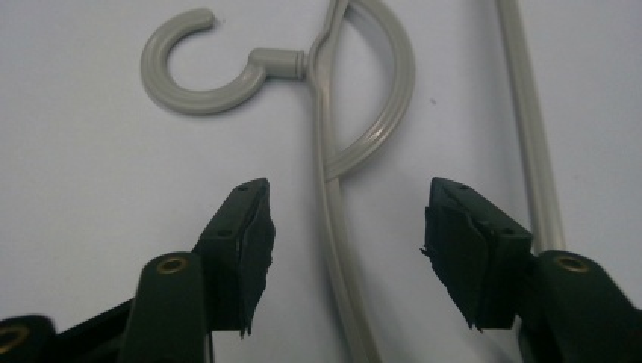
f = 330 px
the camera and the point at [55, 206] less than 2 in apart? no
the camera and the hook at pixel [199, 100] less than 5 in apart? no
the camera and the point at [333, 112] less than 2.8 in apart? no
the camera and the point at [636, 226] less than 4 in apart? no
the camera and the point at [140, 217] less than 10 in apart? yes
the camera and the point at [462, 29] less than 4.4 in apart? no
